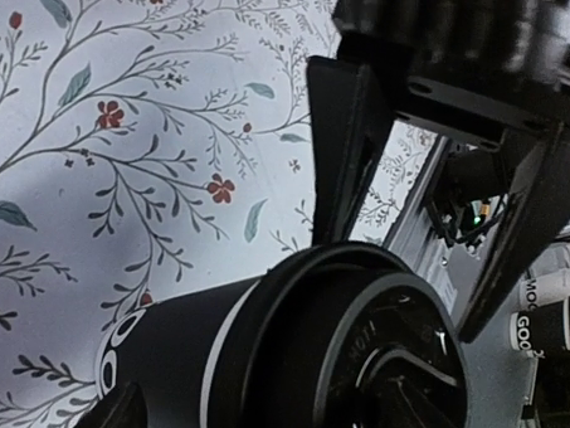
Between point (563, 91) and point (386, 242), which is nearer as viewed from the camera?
point (563, 91)

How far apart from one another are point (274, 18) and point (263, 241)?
176 millimetres

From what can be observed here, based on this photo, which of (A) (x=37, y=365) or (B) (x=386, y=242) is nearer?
(A) (x=37, y=365)

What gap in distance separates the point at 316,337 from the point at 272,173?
18.9 centimetres

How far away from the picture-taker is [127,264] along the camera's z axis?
7.24 inches

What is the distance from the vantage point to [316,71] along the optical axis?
0.134m

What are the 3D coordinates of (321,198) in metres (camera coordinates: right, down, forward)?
(0.012, -0.005, 0.146)

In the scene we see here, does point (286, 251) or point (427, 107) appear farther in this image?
point (286, 251)

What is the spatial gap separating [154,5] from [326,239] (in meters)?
0.174

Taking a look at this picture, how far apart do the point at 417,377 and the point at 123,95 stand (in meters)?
0.180

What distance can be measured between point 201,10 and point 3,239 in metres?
0.186

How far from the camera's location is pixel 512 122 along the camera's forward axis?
12.3 centimetres

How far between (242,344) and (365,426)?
35 mm

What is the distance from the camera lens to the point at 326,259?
4.27 inches

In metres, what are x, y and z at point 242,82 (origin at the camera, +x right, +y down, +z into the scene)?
(-0.027, -0.084, 0.264)

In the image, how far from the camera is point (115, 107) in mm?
193

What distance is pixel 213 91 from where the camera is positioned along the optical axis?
0.244m

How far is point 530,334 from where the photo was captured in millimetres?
587

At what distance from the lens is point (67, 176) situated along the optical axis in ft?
0.555

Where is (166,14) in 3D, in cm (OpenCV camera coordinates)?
(-6.9, -11.7, 22.7)

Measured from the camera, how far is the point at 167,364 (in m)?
0.114

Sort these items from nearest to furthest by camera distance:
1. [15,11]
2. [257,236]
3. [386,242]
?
[15,11], [257,236], [386,242]

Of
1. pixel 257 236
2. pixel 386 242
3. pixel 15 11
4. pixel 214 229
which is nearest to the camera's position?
pixel 15 11
